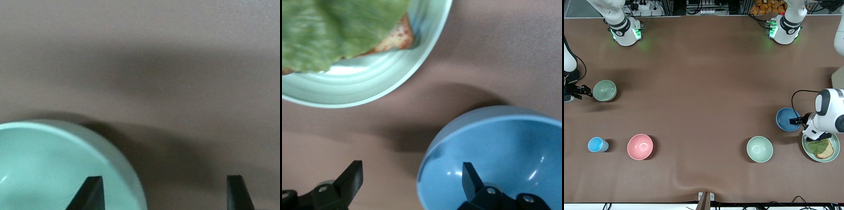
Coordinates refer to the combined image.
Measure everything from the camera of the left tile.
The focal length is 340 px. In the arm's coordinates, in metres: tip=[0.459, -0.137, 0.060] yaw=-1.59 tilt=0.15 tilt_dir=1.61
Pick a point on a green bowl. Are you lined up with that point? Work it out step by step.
Green bowl: pixel (35, 192)
Spot straight below the gripper: (184, 143)
Error right in the image ≈ -0.108 m
Error up in the image ≈ -0.037 m
Image right, in the arm's axes = (cos(yaw), sin(yaw)) = (cos(-1.59), sin(-1.59)) = (-0.019, -1.000)
Image up, in the arm's axes = (-sin(yaw), cos(yaw)) = (1.000, -0.019)
Move = error right × image right + error up × image up = -0.108 × (-0.019, -1.000) + (-0.037) × (1.000, -0.019) = (-0.035, 0.109) m
Goal = tip + move = (0.459, -0.137) + (-0.035, 0.109) = (0.424, -0.028) m
Distance to move = √((-0.035)² + 0.109²) = 0.114 m
Lined up (within 0.02 m)? 0.114 ≥ 0.02, so no
